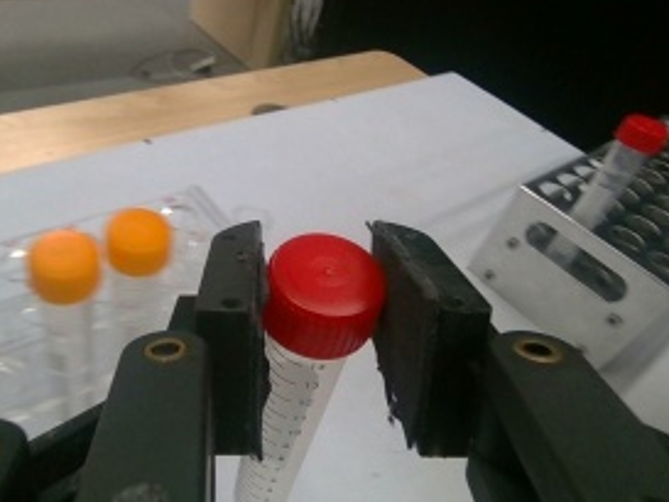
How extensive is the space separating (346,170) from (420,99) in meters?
0.179

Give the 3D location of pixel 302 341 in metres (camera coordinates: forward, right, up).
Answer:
(0.093, -0.006, -0.016)

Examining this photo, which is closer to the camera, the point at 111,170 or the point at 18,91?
the point at 111,170

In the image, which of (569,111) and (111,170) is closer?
(111,170)

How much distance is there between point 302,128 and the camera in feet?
1.534

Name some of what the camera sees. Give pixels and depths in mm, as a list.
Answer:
- red-capped tube (309, 344): 94 mm

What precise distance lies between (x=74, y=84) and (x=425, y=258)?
1868 millimetres

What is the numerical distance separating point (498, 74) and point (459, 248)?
0.905 m

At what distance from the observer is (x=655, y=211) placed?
1.171 ft

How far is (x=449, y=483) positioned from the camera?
26.5cm

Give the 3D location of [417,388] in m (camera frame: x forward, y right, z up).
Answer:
(0.082, 0.012, -0.021)

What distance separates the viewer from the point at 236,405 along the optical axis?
7.7 centimetres

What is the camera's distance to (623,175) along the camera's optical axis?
0.311 meters

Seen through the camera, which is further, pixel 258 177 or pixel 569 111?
pixel 569 111

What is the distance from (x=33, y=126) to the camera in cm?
40.3

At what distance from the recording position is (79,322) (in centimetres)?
15.6

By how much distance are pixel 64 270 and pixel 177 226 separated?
9.7cm

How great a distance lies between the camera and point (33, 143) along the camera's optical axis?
1.270ft
